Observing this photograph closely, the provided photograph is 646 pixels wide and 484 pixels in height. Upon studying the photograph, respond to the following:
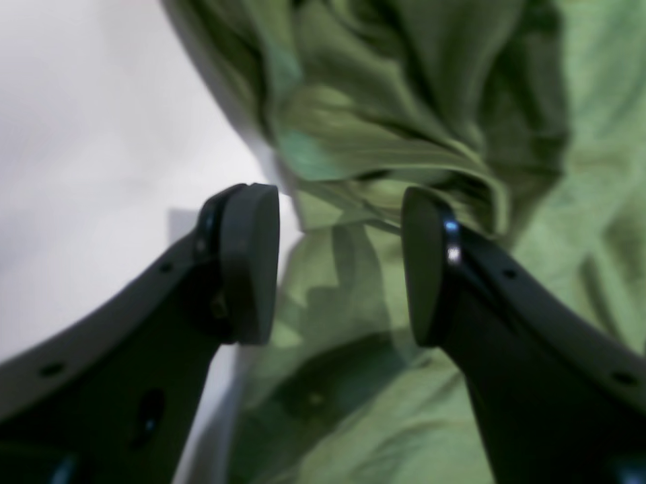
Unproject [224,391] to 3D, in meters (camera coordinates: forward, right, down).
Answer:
(0.197, -0.052, 0.079)

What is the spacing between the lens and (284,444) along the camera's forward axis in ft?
0.627

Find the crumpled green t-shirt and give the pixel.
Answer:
(543, 222)

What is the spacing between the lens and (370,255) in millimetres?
171

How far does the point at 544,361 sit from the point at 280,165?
5.82 inches

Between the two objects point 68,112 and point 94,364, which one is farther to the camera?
point 68,112

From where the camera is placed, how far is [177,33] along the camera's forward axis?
0.539 feet

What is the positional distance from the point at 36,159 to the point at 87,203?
26mm

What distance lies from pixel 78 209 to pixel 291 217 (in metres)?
0.096

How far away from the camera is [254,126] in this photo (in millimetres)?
178

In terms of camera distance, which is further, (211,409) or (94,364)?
(211,409)

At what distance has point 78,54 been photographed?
15.8 cm

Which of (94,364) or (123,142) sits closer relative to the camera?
(94,364)

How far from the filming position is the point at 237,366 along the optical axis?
196mm

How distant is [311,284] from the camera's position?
0.174 m

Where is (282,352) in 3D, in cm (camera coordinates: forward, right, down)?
(18.4, -2.0, 5.5)

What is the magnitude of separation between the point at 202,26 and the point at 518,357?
0.578 ft

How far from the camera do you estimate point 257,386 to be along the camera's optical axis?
194 mm
